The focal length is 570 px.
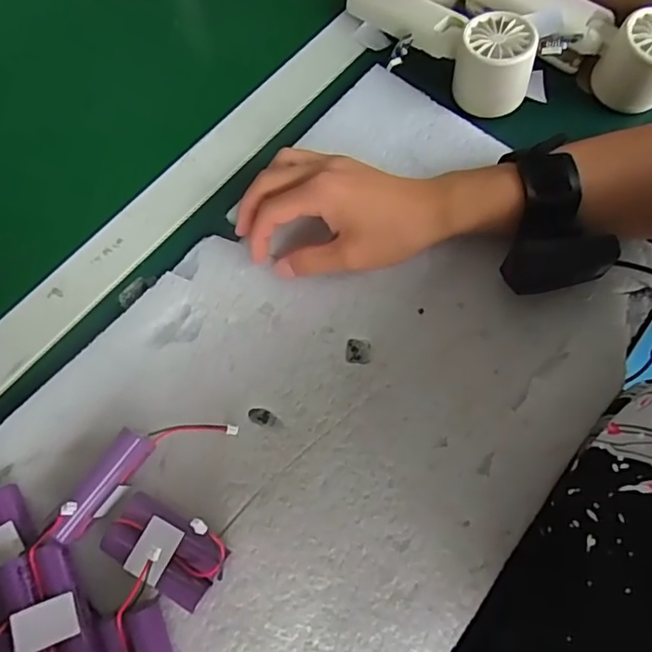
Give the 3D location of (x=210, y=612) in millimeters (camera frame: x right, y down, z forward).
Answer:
(-64, 158, 327)

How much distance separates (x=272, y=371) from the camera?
1.214 feet

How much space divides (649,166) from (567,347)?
12.6 centimetres

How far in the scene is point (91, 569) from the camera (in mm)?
334

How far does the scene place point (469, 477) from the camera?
34.9cm

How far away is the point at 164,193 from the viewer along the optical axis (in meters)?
0.417

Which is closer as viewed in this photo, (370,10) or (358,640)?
(358,640)

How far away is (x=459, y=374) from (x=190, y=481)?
0.180 metres

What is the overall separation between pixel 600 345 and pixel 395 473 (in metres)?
0.159

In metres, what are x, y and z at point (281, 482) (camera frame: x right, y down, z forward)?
(-0.027, 0.094, 0.349)

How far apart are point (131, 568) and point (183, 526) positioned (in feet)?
0.109

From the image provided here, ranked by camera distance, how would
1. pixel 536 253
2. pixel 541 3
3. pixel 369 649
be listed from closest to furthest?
pixel 369 649 < pixel 536 253 < pixel 541 3

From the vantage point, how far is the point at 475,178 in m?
0.360

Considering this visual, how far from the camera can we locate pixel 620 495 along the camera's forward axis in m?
0.281

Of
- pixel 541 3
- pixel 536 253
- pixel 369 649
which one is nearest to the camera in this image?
pixel 369 649

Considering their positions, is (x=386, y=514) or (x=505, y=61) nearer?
(x=386, y=514)

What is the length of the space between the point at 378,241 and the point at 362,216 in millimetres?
19

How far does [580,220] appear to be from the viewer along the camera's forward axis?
36.9 centimetres

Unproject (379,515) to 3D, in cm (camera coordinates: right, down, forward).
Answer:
(3.2, 11.2, 34.4)

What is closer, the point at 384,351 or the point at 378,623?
the point at 378,623

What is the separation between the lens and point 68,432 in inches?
14.06

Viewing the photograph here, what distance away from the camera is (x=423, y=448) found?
1.164ft

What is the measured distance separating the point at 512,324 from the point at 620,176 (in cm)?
11.6
